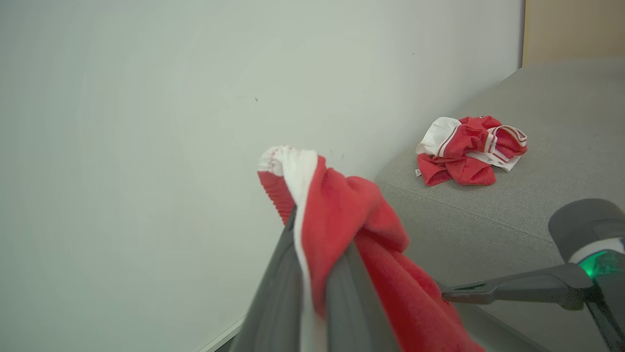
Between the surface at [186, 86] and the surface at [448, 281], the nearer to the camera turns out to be the surface at [186, 86].
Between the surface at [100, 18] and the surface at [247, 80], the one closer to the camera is the surface at [100, 18].
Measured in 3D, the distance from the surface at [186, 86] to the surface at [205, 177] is 19 cm.
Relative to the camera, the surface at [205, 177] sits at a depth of 53 cm.
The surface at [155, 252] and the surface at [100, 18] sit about 44 cm from each other.
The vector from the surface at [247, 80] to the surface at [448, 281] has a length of 64 cm.
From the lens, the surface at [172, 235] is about 52 cm away.
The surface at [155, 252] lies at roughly 51 cm from the camera.
